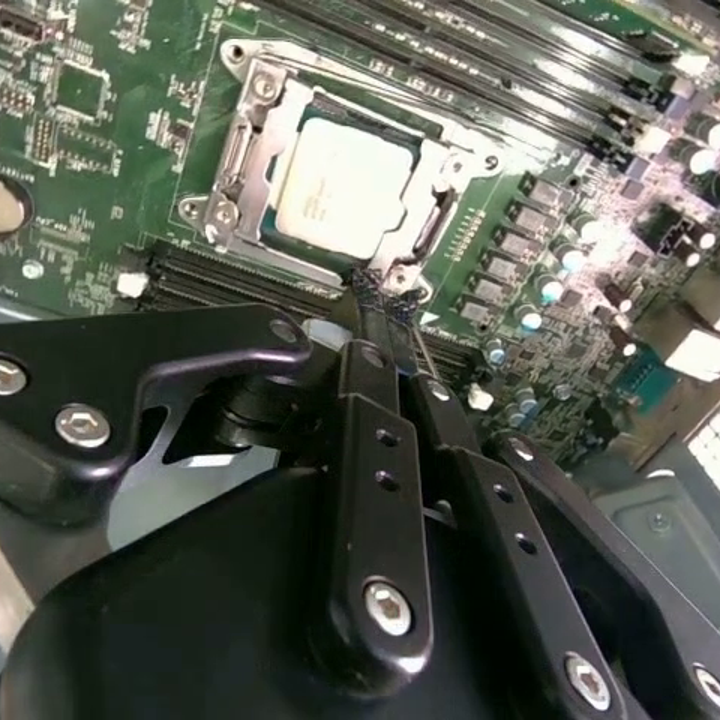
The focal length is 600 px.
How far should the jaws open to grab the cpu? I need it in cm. 4.3
